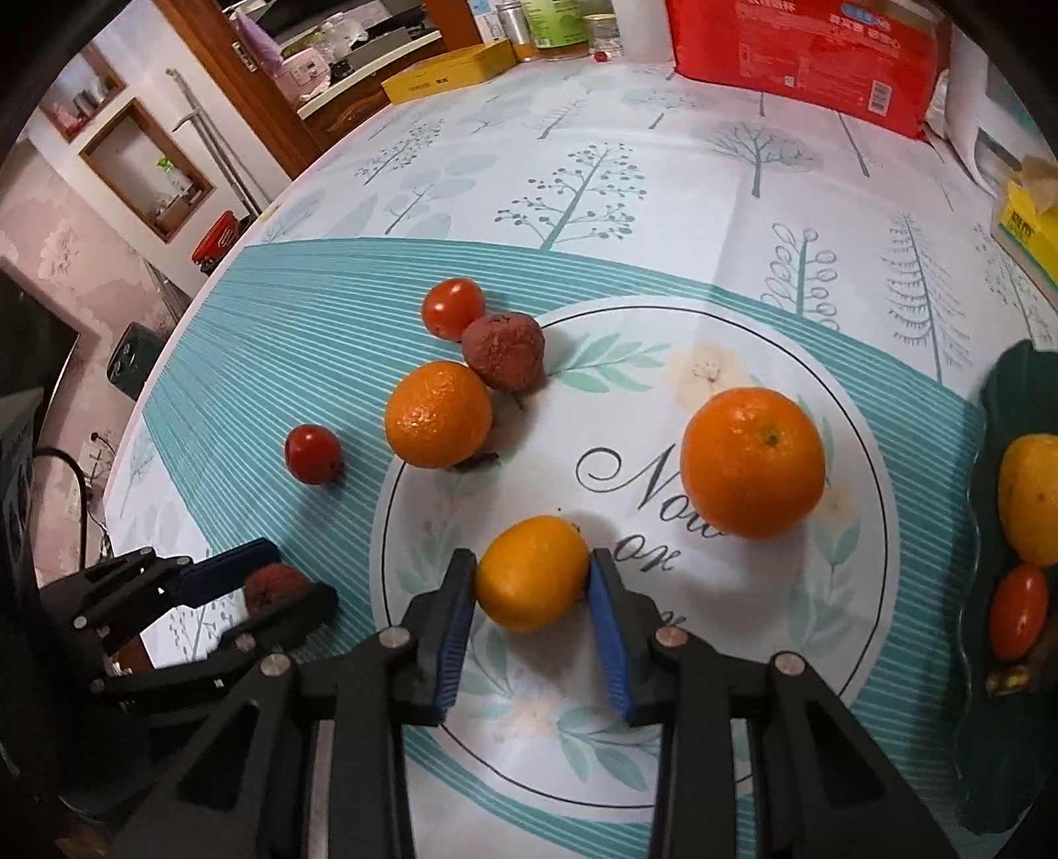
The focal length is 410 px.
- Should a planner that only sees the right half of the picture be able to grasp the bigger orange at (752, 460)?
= yes
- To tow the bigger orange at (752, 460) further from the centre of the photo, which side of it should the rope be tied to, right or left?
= right
